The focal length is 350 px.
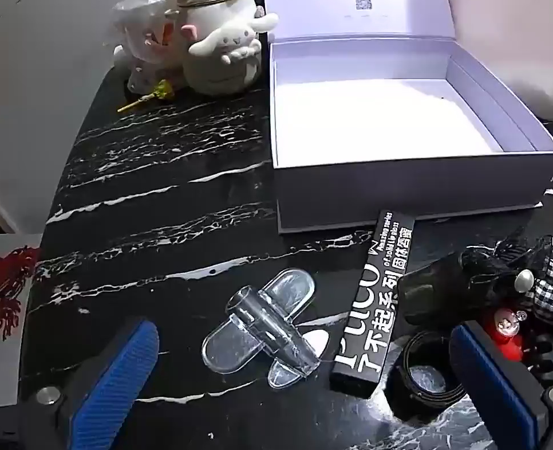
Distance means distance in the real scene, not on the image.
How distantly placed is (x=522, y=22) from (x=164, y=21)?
0.405m

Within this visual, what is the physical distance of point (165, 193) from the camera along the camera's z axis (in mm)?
293

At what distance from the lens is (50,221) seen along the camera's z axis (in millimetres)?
289

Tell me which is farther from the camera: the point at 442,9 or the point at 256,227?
the point at 442,9

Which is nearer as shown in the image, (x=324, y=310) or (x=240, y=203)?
(x=324, y=310)

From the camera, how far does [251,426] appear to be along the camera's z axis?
0.543 ft

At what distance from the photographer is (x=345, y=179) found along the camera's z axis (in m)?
0.214

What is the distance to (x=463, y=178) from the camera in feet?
0.704

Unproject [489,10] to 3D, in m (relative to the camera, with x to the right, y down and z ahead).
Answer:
(0.235, -0.242, 0.286)

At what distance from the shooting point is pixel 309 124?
0.331m

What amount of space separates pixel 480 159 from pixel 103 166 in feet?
1.124

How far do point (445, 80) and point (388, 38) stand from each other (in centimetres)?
9.5

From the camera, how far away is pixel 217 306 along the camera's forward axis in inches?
8.53

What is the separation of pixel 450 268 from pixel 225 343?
0.120 metres

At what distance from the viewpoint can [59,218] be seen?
0.955 feet

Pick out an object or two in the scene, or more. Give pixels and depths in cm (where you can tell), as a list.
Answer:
- black marble table (188, 186): 29.6 cm
- open white box (394, 129): 31.5 cm
- clear plastic airplane (265, 329)
- black-and-gingham hair clip (525, 284): 13.4 cm
- black ring (425, 372)

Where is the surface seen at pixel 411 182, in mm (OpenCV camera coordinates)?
(88, -28, 217)

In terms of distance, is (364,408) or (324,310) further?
(324,310)
